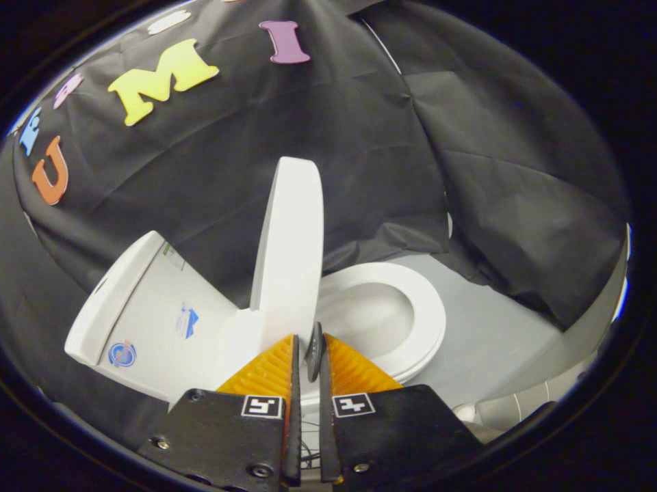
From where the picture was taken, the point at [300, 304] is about 5.1 inches away.
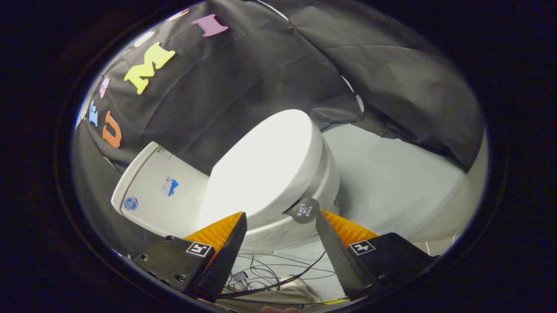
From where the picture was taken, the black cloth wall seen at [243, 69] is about 27.0 inches away.
